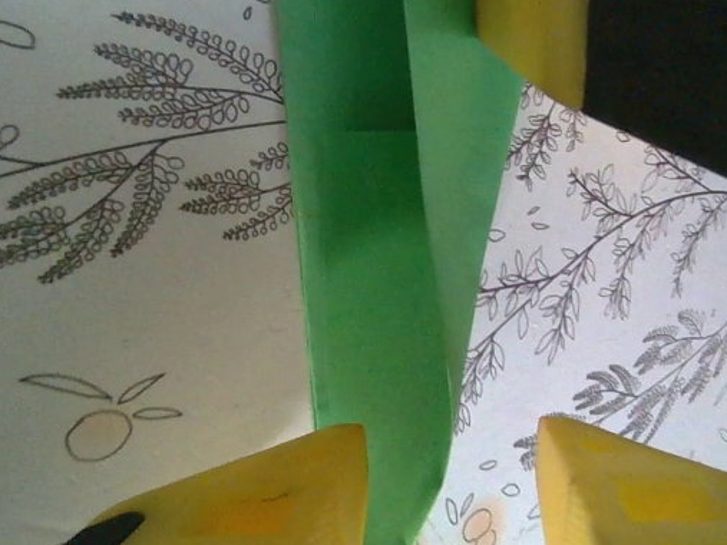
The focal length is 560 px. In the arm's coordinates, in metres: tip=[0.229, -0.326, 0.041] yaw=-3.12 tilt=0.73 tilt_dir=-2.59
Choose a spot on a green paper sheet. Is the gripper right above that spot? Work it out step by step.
Green paper sheet: pixel (400, 105)
Going straight down, the gripper lands at: (384, 407)
Error right in the image ~ 0.003 m
Error up in the image ~ 0.059 m
Image right, in the arm's axes = (cos(yaw), sin(yaw)) = (cos(-3.12), sin(-3.12)) = (-1.000, -0.022)
Image up, in the arm's axes = (-sin(yaw), cos(yaw)) = (0.022, -1.000)
Move = error right * image right + error up * image up = 0.003 * (-1.000, -0.022) + 0.059 * (0.022, -1.000) = (-0.002, -0.059) m
New position = tip + move = (0.229, -0.326) + (-0.002, -0.059) = (0.227, -0.385) m
Distance to move = sqrt((-0.002)**2 + (-0.059)**2) = 0.059 m
Lined up (within 0.02 m)? 0.059 >= 0.02, so no
